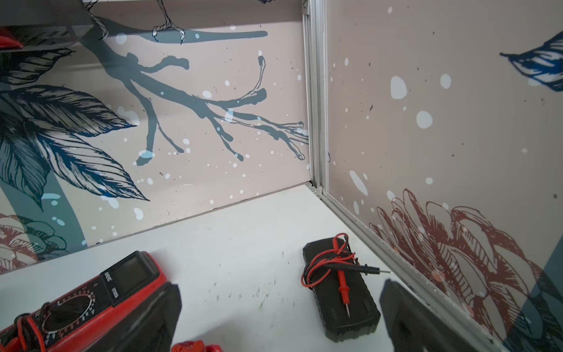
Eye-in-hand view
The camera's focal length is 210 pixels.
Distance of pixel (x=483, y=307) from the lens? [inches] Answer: That's 11.2 inches.
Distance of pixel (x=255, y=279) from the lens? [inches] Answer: That's 13.0 inches.
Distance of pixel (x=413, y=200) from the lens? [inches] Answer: That's 13.7 inches.
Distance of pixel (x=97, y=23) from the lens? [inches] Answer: That's 14.4 inches.
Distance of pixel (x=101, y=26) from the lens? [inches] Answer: That's 14.6 inches.
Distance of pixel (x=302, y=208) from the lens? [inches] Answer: That's 18.9 inches.
